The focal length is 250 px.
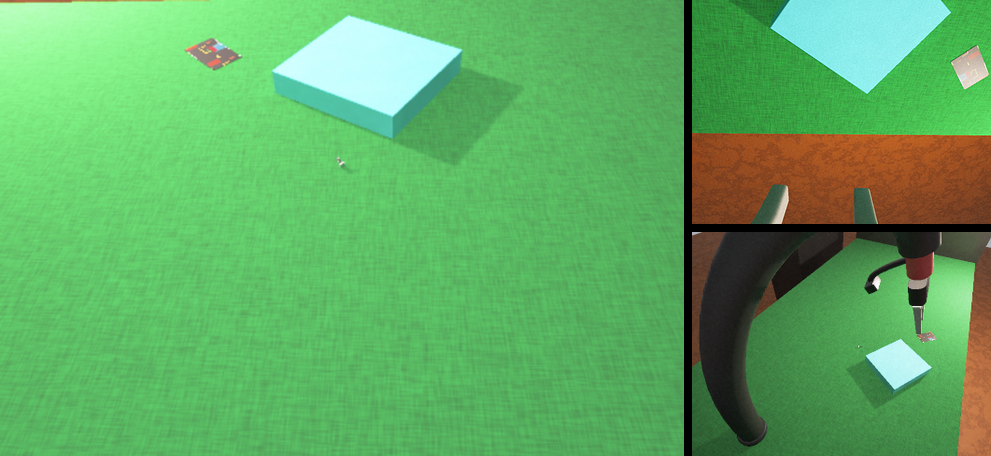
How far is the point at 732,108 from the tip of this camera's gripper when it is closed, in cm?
38.1

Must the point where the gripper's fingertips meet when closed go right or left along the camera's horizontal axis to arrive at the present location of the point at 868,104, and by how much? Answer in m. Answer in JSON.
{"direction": "right", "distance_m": 0.068}

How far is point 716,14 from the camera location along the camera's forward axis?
0.37 m

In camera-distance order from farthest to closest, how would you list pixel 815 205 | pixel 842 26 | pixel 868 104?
pixel 815 205 > pixel 868 104 > pixel 842 26

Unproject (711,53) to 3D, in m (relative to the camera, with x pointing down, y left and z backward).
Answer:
(-0.093, 0.207, -0.407)

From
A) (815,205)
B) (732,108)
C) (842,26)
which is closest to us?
(842,26)

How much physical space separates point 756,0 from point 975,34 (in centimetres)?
37.5

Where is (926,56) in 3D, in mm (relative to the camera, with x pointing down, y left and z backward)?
(-103, -158, -472)

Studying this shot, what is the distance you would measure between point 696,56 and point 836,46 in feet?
0.73

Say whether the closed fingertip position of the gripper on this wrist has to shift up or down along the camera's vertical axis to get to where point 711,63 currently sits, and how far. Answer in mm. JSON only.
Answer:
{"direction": "up", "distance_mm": 131}

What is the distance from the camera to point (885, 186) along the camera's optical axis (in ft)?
7.46

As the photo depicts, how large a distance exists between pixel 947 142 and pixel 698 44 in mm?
1965

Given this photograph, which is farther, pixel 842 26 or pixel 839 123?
pixel 839 123

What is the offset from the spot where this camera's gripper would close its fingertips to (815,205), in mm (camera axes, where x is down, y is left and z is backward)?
(800, 222, -2148)

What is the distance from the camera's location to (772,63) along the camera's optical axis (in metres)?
0.43

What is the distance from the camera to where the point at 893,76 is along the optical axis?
1.605 ft

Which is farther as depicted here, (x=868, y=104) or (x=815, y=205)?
(x=815, y=205)

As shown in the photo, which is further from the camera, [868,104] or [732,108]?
[868,104]

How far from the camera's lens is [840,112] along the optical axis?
1.723 ft

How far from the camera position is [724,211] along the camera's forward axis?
2.14m

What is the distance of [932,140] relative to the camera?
196.9 centimetres

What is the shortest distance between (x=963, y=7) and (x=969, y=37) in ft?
0.20

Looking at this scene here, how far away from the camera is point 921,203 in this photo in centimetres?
257.8

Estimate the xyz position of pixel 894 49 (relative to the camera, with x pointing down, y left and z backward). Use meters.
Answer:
(-0.101, -0.085, -0.410)

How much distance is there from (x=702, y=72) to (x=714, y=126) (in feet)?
0.39

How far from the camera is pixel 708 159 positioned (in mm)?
1731

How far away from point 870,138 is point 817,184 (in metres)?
0.62
